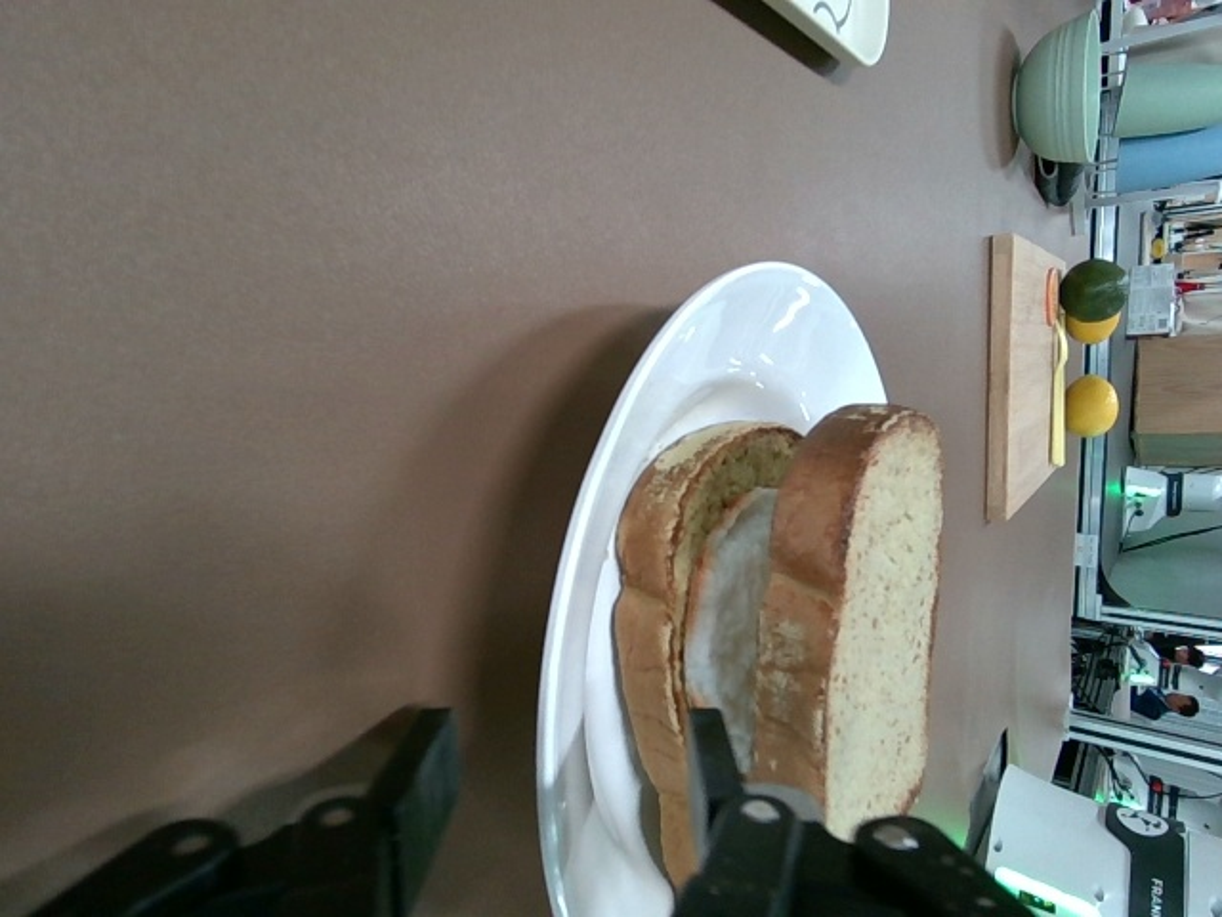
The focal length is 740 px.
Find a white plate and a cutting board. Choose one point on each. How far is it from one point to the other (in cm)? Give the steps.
White plate: at (766, 344), depth ≈ 23.0 cm
Cutting board: at (1020, 333), depth ≈ 62.6 cm
Difference across the image ≈ 30.6 cm
Depth difference = 62.6 - 23.0 = 39.6 cm
Distance = sqrt(difference across the image^2 + depth difference^2) = sqrt(30.6^2 + 39.6^2) = 50.0 cm
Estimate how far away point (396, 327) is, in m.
0.15
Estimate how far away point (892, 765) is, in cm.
21.9
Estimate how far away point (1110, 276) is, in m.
0.77
